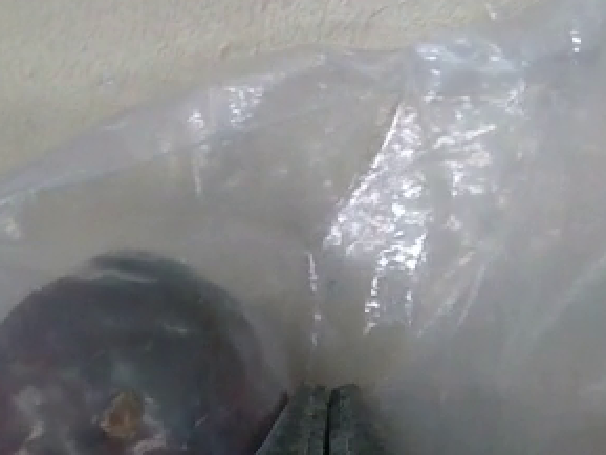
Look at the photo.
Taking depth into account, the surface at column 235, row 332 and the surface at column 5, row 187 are 3.6 inches apart.
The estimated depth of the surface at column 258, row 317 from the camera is 6.3 inches.
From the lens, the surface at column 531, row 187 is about 5.2 inches away.
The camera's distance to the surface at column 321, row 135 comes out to 6.1 inches.
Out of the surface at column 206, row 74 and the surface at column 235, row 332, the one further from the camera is the surface at column 206, row 74.
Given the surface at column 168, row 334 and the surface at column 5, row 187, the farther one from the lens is the surface at column 5, row 187.
